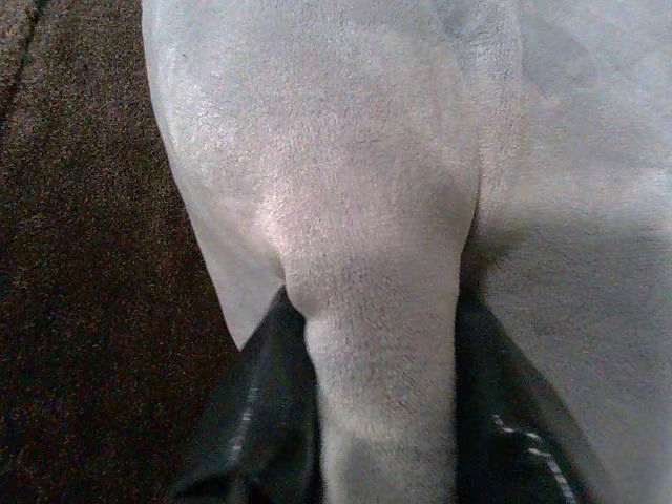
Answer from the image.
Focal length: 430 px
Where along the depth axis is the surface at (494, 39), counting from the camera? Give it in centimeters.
around 9.7 cm

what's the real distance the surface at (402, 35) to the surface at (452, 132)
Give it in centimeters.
around 2.1 cm

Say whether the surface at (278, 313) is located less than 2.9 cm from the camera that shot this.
no

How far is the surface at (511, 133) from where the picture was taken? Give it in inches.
around 3.7 in

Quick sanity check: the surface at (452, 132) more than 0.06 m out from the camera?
yes

